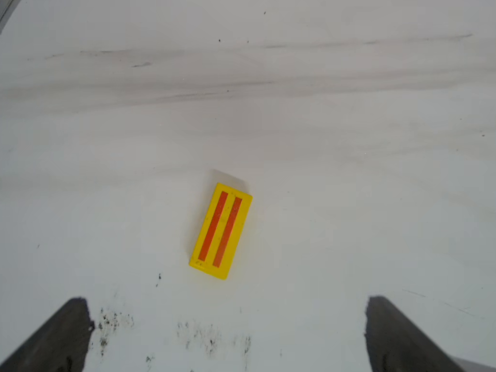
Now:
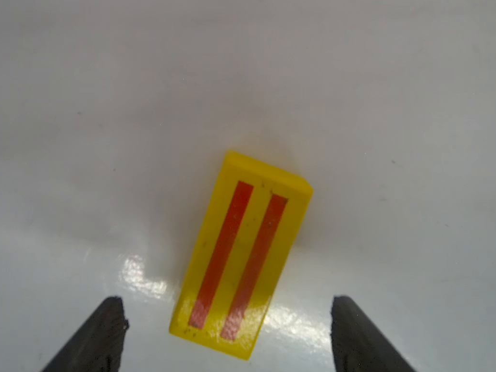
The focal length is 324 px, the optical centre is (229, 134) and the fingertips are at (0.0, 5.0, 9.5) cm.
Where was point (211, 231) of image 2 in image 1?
[209, 212]
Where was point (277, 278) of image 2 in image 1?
[238, 236]
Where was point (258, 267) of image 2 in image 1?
[229, 230]
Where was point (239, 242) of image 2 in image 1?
[221, 218]
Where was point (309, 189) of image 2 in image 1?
[251, 196]
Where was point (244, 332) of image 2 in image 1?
[224, 262]
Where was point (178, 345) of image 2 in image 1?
[192, 274]
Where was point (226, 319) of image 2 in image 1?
[215, 256]
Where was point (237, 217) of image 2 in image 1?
[221, 207]
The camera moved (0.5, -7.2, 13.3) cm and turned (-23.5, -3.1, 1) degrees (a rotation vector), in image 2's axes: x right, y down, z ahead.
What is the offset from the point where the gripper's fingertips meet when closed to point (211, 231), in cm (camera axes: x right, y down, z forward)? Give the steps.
Same point in image 1: (209, 212)
Lens distortion: small
Without the rotation = (209, 212) rotated by (23.5, 3.1, -1) degrees = (227, 77)
Shift in y = 77 - 231 = -154 px
Pixels from centre = 77 - 134 = -57 px
Depth = (focal length * move down - pixels from centre * move ahead) / shift = (324 * (-7.2) - (-57) * 13.3) / (-154) = (-2332.8 - (-758.1)) / (-154) = -1574.7 / (-154) = 10.2 cm
Right of the camera ≈ -0.6 cm
Down from the camera ≈ 2.9 cm
Offset = (right, down, depth) - fingertips = (-0.6, 2.9, 10.2) - (0.0, 5.0, 9.5) = (-0.6, -2.1, 0.7) cm
Between the fingers? no
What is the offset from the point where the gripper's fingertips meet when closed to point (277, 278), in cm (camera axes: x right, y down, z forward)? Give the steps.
Same point in image 1: (238, 236)
Lens distortion: small
Without the rotation = (238, 236) rotated by (23.5, 3.1, -1) degrees = (256, 100)
Shift in y = 100 - 278 = -178 px
Pixels from centre = 100 - 134 = -34 px
Depth = (focal length * move down - pixels from centre * move ahead) / shift = (324 * (-7.2) - (-34) * 13.3) / (-178) = (-2332.8 - (-452.2)) / (-178) = -1880.6 / (-178) = 10.6 cm
Right of the camera ≈ 1.6 cm
Down from the camera ≈ 4.4 cm
Offset = (right, down, depth) - fingertips = (1.6, 4.4, 10.6) - (0.0, 5.0, 9.5) = (1.6, -0.6, 1.1) cm
Between the fingers? maybe
